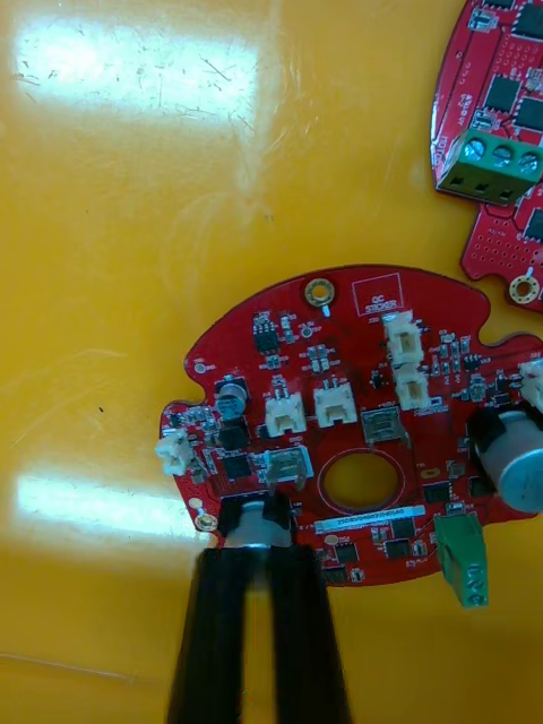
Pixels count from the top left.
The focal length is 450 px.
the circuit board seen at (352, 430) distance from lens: 4.0 inches
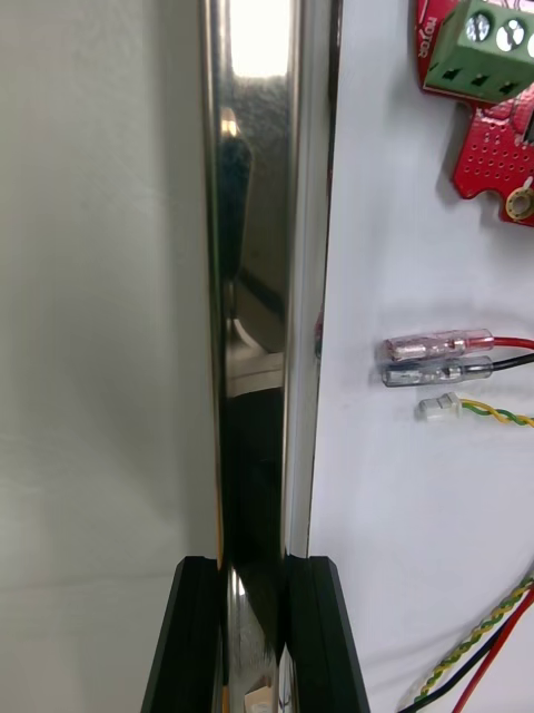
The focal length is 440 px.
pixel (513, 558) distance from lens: 6.6 inches
